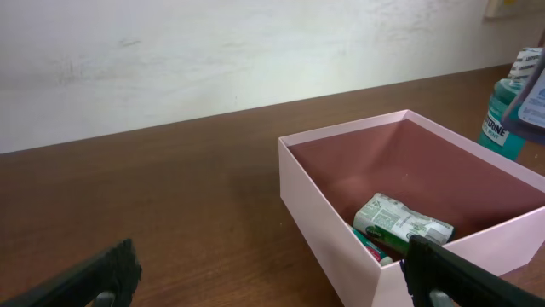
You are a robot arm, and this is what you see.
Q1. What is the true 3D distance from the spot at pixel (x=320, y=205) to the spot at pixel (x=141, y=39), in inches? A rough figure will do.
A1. 18 inches

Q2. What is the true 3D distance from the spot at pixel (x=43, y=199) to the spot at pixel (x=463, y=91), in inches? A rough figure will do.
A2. 35 inches

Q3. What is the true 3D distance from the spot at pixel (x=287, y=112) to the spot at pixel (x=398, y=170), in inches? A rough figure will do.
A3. 11 inches

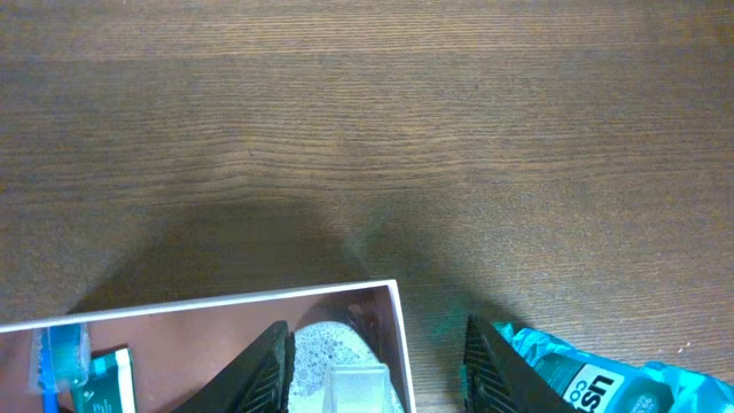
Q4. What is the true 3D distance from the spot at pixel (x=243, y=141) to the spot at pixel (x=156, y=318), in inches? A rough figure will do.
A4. 5 inches

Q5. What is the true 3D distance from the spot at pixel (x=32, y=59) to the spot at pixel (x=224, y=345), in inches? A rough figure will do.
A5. 9 inches

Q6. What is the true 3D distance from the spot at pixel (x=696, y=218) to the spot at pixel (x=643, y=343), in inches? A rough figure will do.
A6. 4 inches

